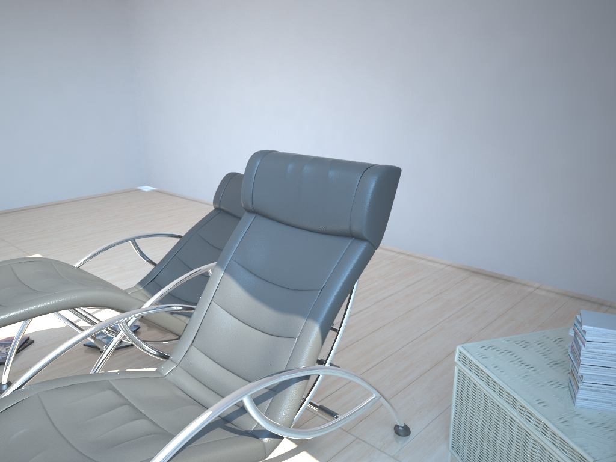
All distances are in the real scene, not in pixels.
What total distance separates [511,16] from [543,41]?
0.30 meters

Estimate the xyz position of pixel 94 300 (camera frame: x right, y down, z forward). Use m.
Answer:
(-0.92, 0.30, 2.29)

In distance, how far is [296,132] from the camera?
5461 millimetres

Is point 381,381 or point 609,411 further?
point 381,381

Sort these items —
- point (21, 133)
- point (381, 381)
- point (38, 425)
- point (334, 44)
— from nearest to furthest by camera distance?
point (38, 425), point (381, 381), point (334, 44), point (21, 133)

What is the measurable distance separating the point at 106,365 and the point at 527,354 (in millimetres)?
2243

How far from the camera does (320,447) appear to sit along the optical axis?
2359 millimetres

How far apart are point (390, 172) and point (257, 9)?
13.5 feet

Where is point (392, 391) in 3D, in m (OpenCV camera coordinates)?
(0.44, 0.83, 2.77)

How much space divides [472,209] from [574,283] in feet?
3.04

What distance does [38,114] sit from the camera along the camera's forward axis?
21.4ft

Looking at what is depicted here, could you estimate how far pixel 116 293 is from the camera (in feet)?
7.81

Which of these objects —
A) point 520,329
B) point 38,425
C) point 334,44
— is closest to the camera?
point 38,425

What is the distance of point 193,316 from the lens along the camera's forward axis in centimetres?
231

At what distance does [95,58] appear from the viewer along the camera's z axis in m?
6.89

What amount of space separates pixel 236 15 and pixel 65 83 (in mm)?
2516

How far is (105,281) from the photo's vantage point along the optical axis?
3003 millimetres

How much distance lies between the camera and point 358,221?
1986 millimetres

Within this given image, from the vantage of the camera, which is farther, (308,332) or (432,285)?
(432,285)

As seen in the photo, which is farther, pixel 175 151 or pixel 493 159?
pixel 175 151

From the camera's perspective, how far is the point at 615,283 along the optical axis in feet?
12.1

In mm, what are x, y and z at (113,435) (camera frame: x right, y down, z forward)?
(-609, 643, 1675)

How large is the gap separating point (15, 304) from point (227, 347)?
2.86 feet
